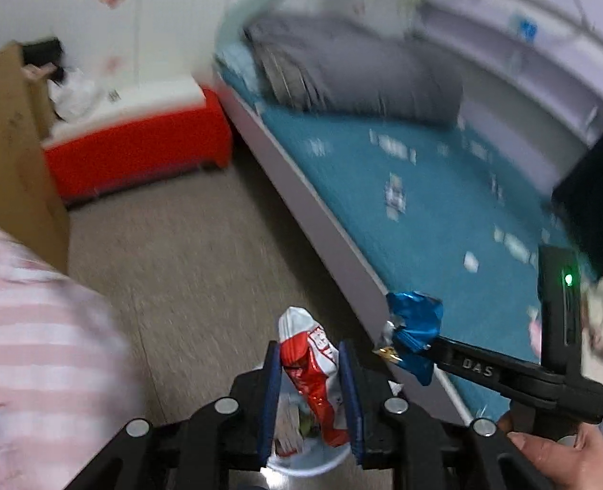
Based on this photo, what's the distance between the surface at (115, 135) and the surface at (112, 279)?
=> Approximately 21.0 inches.
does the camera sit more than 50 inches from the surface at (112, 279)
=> No.
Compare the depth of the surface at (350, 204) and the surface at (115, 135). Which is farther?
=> The surface at (115, 135).
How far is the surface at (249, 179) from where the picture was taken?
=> Approximately 51.5 inches.
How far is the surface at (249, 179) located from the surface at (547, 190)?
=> Approximately 56.4 inches.
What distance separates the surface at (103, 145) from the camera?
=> Approximately 34.7 inches.
